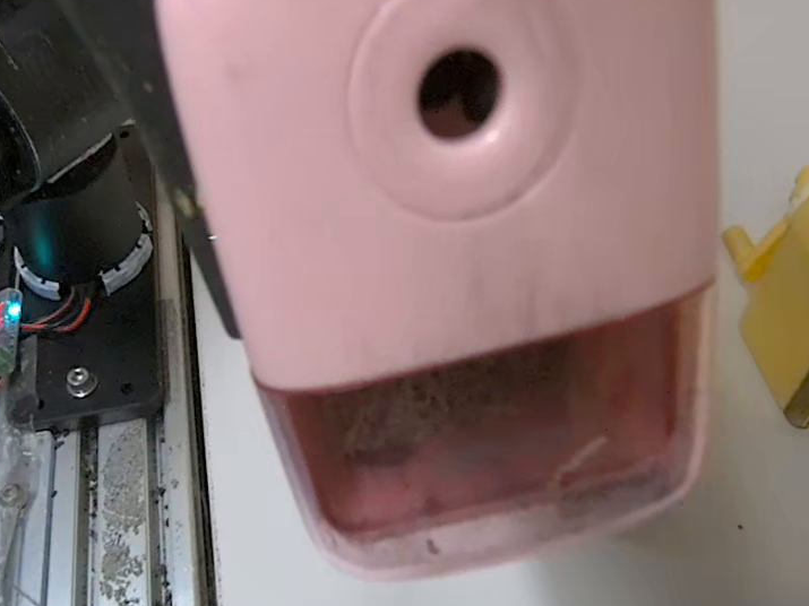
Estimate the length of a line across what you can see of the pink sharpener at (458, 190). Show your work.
Physical span ≈ 5.1 cm
Edge pixels: (219, 251), (715, 126)
Apparent span = √((715 - 219)² + (251 - 126)²) = 512 px
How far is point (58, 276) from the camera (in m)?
0.37
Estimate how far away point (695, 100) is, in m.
0.07
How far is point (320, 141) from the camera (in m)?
0.07
